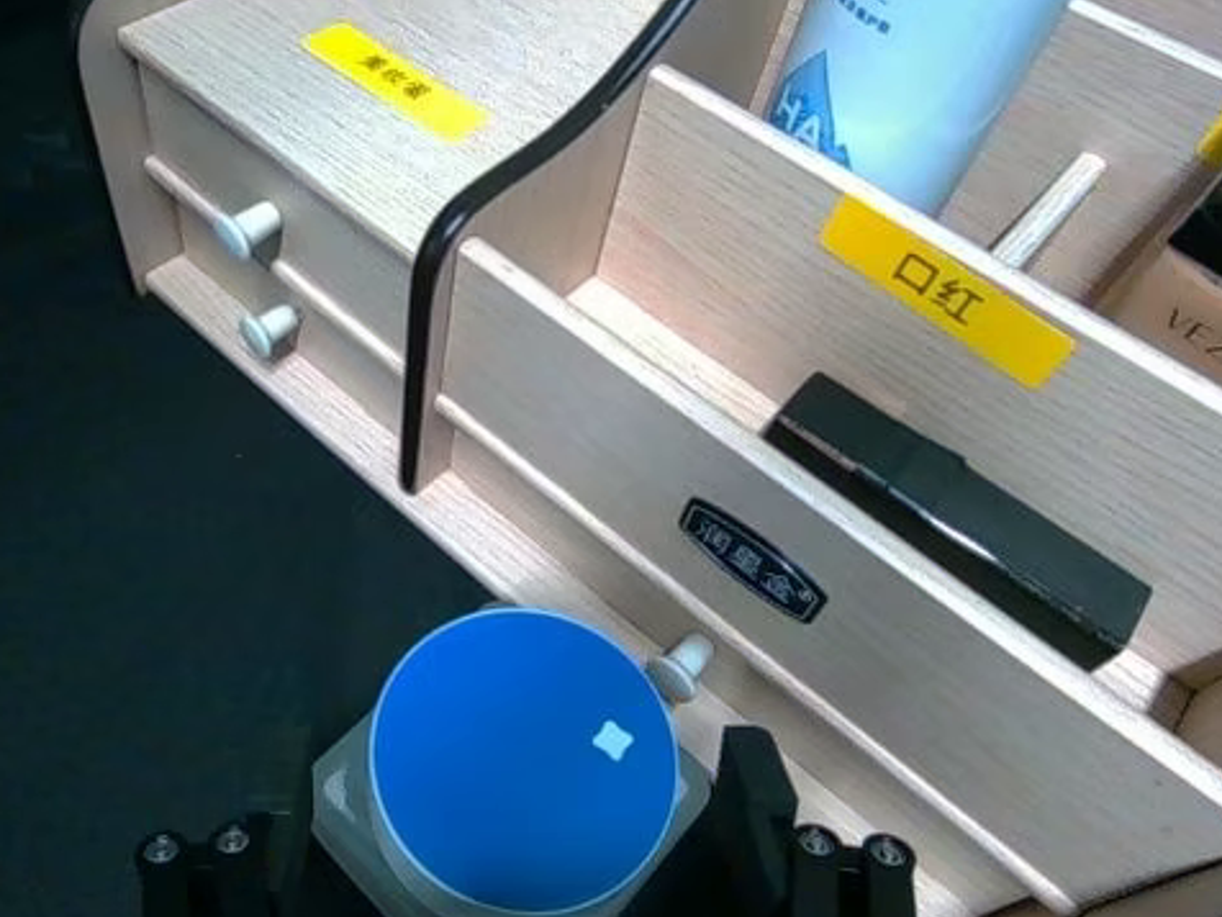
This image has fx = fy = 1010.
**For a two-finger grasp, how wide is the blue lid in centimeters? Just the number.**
5.2

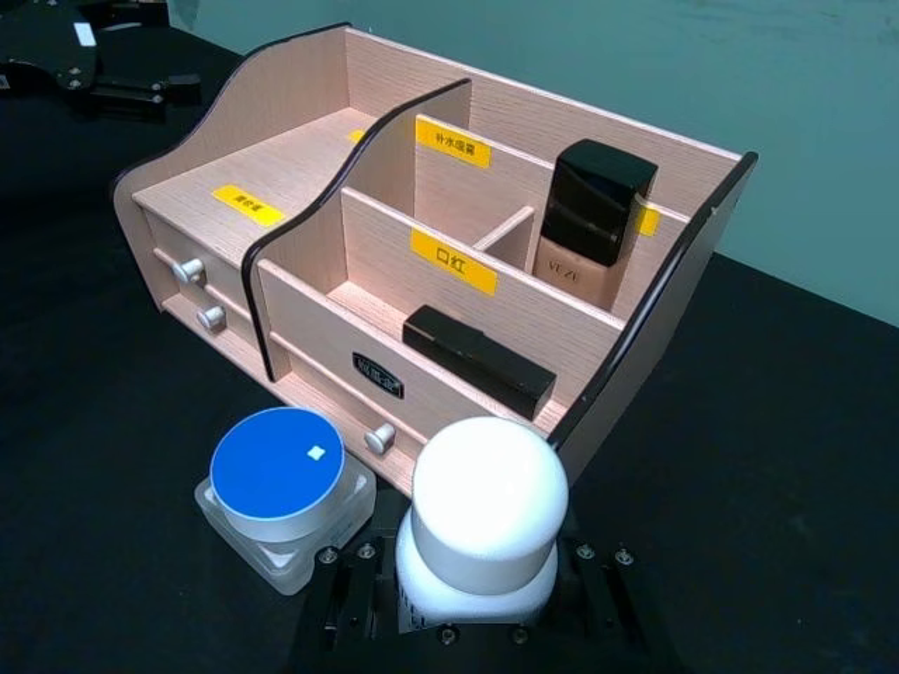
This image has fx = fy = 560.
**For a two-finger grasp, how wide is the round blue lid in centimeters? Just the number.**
5.3

